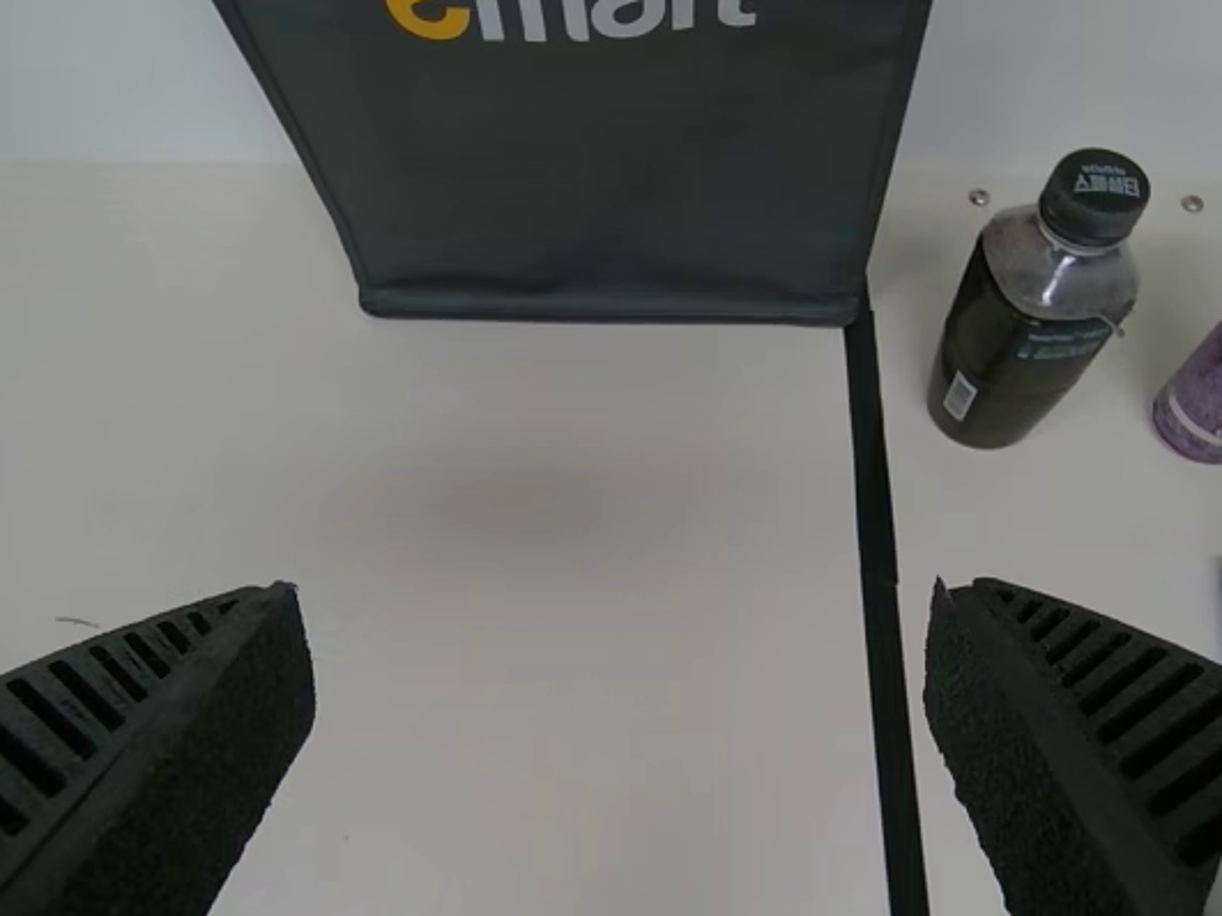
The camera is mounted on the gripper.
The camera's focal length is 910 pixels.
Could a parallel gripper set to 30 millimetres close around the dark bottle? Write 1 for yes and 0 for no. 0
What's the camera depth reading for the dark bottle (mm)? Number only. 396
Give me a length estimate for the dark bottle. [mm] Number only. 163
